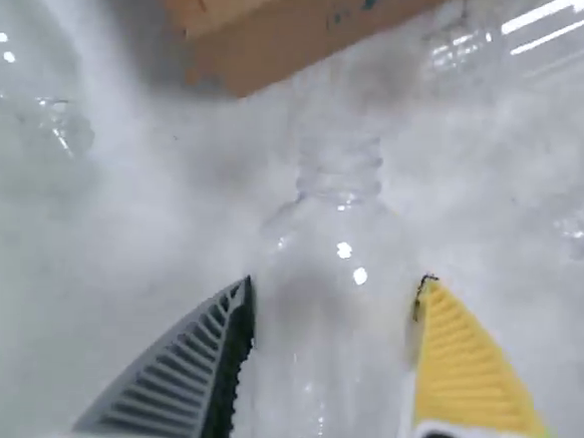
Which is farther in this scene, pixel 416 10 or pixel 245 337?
pixel 416 10

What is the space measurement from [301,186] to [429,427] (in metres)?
0.096

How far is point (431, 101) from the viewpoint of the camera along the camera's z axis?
153mm

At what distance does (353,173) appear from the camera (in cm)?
15.6

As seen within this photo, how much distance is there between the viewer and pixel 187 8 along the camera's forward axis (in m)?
0.114

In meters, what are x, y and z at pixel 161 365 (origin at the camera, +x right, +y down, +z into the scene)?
(-0.027, 0.030, 0.094)

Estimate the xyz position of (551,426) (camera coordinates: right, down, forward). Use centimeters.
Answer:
(8.5, 6.8, 14.7)

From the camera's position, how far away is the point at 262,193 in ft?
0.526

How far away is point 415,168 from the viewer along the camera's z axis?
15.4cm

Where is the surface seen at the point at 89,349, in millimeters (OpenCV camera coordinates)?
(-75, 48, 168)

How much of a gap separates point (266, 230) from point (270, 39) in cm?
6.2

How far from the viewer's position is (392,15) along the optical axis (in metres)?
0.149

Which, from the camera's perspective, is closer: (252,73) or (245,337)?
(245,337)

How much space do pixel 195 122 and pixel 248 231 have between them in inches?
1.72

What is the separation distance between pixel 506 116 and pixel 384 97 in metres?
0.040

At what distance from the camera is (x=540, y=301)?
0.486 ft

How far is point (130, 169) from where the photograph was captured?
0.548ft

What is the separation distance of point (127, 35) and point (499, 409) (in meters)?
0.165

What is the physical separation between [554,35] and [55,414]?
0.722ft

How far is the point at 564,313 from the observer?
147 mm
